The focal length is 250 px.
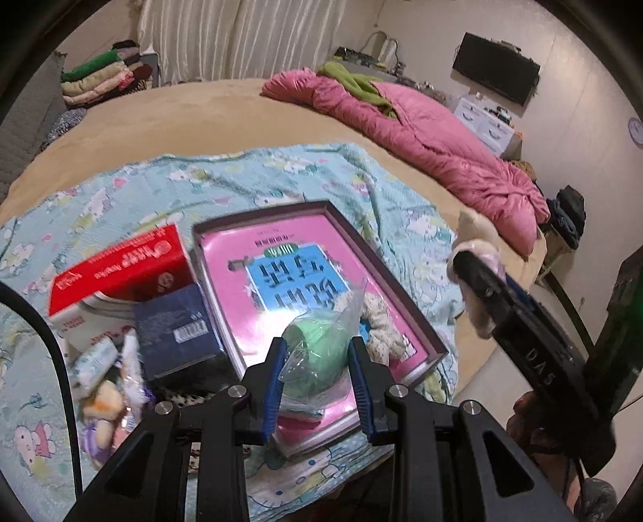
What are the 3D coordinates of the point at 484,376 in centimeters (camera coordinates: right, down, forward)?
(71.2, 41.1, 83.4)

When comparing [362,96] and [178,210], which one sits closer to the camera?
[178,210]

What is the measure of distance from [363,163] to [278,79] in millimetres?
732

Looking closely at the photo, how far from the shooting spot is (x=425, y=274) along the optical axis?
376mm

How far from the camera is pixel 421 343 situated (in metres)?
0.298

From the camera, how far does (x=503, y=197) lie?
56.2 centimetres

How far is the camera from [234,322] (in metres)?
0.262

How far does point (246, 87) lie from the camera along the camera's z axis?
1008 mm

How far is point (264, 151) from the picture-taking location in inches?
20.46

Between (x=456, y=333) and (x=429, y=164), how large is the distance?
54.9 centimetres

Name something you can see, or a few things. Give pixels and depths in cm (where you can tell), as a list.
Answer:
- white scrunchie (382, 321): 27.9 cm
- small plush toy (103, 410)
- pink-lined tray (225, 317): 26.3 cm
- dark blue box (177, 333): 18.2 cm
- clear plastic bag (318, 349)
- Hello Kitty cloth (249, 177): 45.1 cm

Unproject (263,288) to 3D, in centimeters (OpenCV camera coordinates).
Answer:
(-6.8, 1.0, 29.7)

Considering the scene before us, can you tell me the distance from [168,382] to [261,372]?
0.484ft

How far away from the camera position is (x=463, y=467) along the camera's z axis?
0.144ft

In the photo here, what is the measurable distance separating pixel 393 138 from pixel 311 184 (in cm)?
42.4

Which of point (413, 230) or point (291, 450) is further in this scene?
point (413, 230)

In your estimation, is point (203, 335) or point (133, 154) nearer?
point (203, 335)

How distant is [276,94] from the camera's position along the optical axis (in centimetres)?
85.9
